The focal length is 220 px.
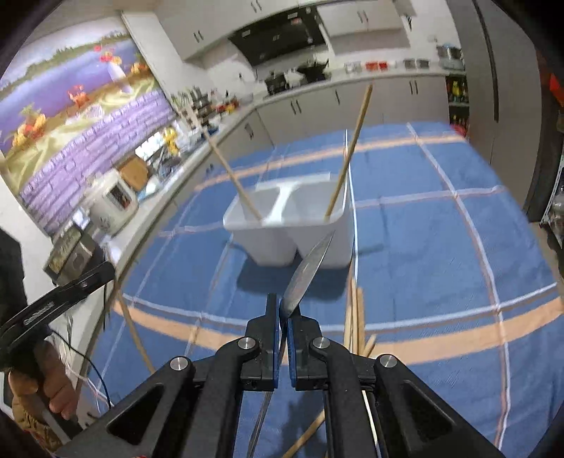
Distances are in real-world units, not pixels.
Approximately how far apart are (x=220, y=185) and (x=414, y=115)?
2.040m

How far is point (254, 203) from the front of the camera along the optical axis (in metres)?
0.305

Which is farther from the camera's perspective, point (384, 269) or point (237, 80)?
point (237, 80)

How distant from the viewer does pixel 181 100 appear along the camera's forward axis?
63.85 inches

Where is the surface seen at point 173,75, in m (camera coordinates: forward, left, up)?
(1.471, 1.042, 1.669)

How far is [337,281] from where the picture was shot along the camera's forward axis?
0.256 metres

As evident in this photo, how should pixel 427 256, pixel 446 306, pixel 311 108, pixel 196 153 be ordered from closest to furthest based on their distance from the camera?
pixel 446 306 → pixel 427 256 → pixel 196 153 → pixel 311 108

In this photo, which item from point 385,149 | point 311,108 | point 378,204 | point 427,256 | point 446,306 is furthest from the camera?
point 311,108

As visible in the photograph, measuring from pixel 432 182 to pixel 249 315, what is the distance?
36.0 cm

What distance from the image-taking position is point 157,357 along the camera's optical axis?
0.274 m

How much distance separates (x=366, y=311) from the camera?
0.216 meters

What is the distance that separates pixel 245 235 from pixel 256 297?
85 millimetres

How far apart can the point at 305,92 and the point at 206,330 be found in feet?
6.793

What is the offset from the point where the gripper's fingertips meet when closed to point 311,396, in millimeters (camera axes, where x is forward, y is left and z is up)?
(48, -32, -117)

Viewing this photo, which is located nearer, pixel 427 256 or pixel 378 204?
pixel 427 256

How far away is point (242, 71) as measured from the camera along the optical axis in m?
1.926

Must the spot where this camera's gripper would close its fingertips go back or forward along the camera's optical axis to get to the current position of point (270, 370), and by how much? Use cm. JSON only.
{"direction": "back", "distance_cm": 6.1}

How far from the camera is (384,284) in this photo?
0.746 feet

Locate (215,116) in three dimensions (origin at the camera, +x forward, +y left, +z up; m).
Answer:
(1.822, 0.627, 1.265)

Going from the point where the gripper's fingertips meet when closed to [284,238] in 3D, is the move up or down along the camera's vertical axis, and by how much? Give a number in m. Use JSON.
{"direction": "up", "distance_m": 0.043}

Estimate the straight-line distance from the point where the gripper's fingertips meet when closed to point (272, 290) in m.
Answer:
0.158

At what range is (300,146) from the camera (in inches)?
21.87

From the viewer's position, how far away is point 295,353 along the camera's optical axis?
7.6 cm

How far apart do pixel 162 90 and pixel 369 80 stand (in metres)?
1.856

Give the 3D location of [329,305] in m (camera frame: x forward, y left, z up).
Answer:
(0.240, -0.059, -0.072)

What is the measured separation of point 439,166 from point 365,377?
41.7cm

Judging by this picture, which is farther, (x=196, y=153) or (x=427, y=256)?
(x=196, y=153)
